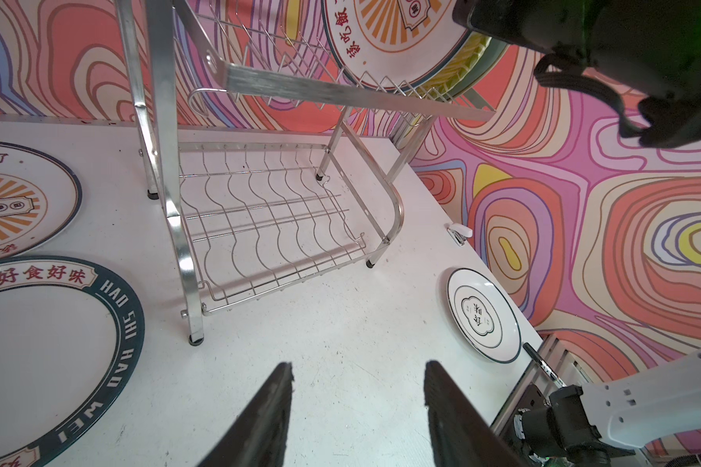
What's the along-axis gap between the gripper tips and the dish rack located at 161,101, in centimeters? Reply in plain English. Projected onto the approach axis, the distance from the fingertips to the dish rack located at 161,101 comes to 12.6 cm.
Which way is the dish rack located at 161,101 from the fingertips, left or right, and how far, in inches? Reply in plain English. To be in line with the dish rack located at 161,101, the fingertips should slide 5.0 in left.
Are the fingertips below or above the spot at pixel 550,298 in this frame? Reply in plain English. The fingertips appear below the spot at pixel 550,298 in the frame.
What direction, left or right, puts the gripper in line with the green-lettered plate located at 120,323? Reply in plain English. In the photo, the green-lettered plate located at 120,323 is found to the left of the gripper.
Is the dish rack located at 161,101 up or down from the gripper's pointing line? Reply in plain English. In the end effector's frame, the vertical direction toward the dish rack located at 161,101 is up.
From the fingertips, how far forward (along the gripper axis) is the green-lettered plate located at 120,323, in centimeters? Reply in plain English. The along-axis distance from the fingertips to the green-lettered plate located at 120,323 works out to 16.1 cm.
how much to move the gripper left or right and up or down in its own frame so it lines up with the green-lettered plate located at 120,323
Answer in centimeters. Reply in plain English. The alignment correction needed for the green-lettered plate located at 120,323 in the gripper frame is 26.7 cm left and 13.3 cm down.
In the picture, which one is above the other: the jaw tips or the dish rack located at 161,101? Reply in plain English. The dish rack located at 161,101 appears above the jaw tips in the picture.
